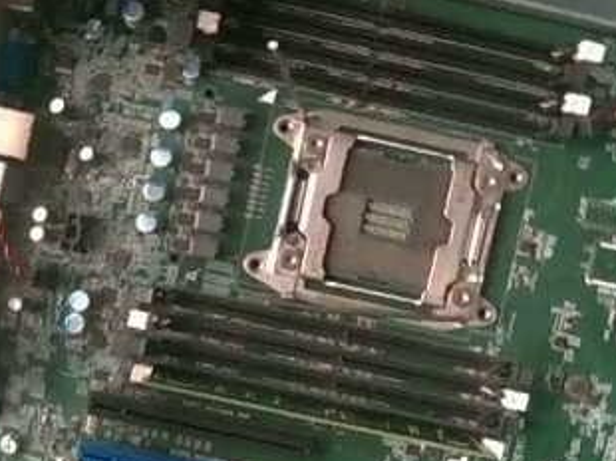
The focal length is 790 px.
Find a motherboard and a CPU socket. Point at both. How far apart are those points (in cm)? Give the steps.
Motherboard: pixel (334, 267), depth ≈ 31.5 cm
CPU socket: pixel (392, 207), depth ≈ 31.4 cm
Difference in the image plane ≈ 3.3 cm
Depth difference = 31.5 - 31.4 = 0.1 cm
Total distance = √(difference in the image plane² + depth difference²) = √(3.3² + 0.1²) = 3.3 cm
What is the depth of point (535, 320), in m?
0.319
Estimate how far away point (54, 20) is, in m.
0.312
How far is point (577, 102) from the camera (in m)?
0.295
